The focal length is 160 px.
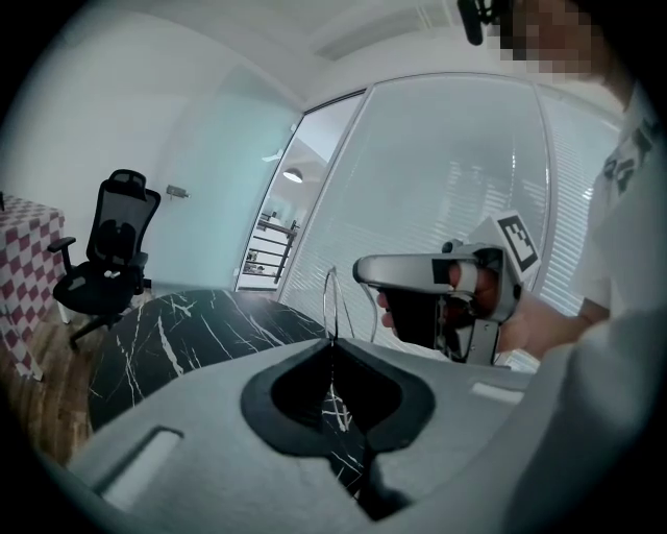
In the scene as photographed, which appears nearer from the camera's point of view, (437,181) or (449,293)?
(449,293)

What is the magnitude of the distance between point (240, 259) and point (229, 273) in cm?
21.0

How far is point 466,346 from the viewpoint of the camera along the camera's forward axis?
10.8 centimetres

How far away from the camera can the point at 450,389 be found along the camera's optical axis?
3.9cm

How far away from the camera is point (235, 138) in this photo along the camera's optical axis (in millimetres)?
1108

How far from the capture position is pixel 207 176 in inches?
43.39

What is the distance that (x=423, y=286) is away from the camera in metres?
0.113

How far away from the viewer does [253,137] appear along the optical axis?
1218mm

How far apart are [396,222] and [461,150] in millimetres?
457

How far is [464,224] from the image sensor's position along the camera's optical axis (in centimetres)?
47.2

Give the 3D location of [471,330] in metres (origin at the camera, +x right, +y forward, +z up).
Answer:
(0.130, 0.110, -0.063)

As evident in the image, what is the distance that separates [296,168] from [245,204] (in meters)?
1.207

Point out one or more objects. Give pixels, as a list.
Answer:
- glasses (325,304)

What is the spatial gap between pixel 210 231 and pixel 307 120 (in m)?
1.677

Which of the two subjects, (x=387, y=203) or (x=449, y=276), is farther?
(x=387, y=203)

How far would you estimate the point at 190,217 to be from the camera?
1125mm

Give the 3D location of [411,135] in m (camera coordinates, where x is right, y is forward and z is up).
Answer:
(0.415, 0.627, 0.663)

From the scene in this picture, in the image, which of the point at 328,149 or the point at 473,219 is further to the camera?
the point at 328,149
